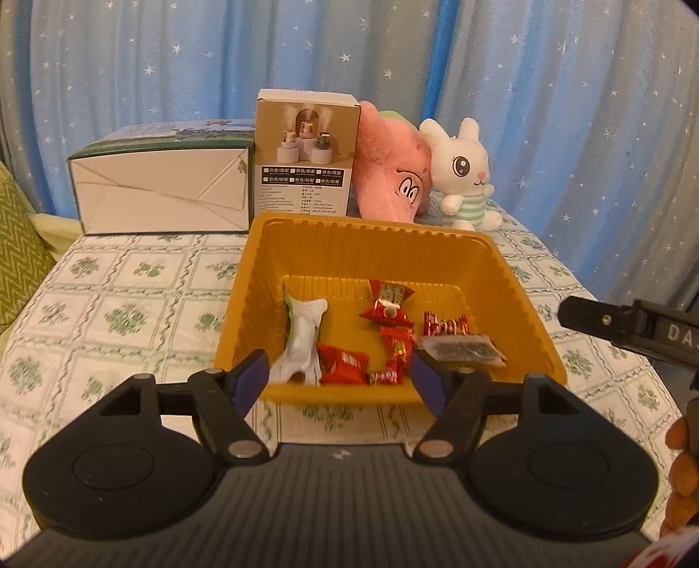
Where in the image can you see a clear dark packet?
(459, 350)

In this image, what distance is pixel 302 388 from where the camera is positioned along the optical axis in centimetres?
19.2

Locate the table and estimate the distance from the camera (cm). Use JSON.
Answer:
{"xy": [122, 306], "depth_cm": 29.6}

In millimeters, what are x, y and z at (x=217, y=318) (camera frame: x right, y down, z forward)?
(-123, 42, 307)

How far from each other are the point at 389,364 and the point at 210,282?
21.3 centimetres

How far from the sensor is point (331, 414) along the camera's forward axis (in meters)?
0.247

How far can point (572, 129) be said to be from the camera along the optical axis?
59.6cm

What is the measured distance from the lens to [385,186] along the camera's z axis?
44.8 cm

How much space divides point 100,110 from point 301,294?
2.780 ft

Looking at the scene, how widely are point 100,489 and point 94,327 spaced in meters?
0.314

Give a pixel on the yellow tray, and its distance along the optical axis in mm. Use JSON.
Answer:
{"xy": [371, 245], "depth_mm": 359}

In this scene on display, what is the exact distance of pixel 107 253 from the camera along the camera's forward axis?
0.362 metres

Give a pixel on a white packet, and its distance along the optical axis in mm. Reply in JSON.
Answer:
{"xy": [302, 345], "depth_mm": 265}

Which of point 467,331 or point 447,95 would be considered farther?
point 447,95

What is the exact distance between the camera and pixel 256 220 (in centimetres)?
32.9

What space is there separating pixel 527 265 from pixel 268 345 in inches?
16.54

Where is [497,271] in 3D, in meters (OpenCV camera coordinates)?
(0.171, -0.005, 0.328)

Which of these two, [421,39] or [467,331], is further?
[421,39]

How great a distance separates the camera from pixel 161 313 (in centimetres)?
30.1

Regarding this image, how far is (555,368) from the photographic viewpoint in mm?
223

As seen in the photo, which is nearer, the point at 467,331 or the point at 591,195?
the point at 467,331
